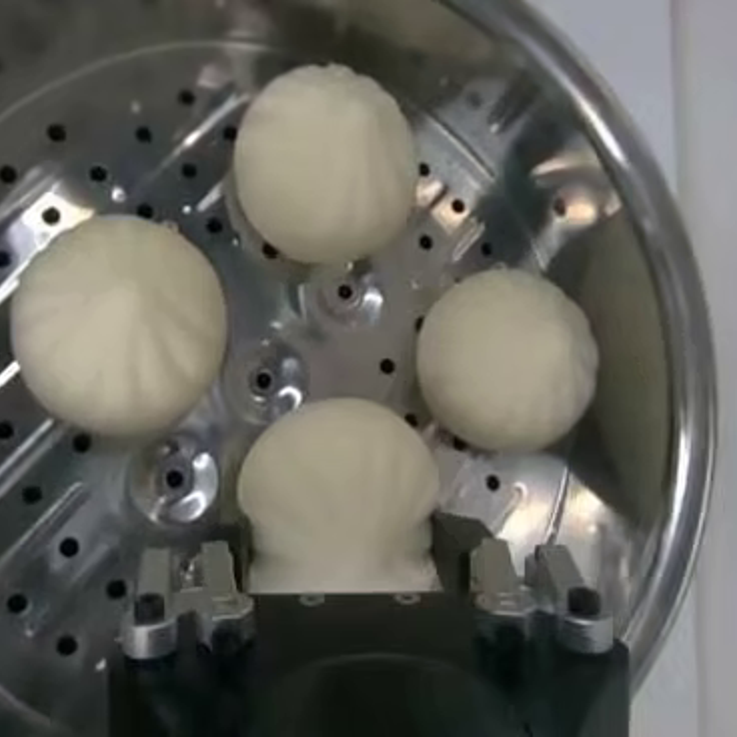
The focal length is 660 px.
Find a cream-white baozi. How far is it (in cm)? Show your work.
Pixel: (119, 321)
Edge pixels: (118, 217), (118, 435)
Apparent span = 435 − 217 = 218 px
Real span ≈ 7.3 cm
Distance from the camera = focal length × real span / apparent span = 660 × 7.3 / 218 = 22.1 cm
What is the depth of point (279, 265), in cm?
27.1
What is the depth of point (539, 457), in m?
0.276
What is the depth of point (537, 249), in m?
0.286
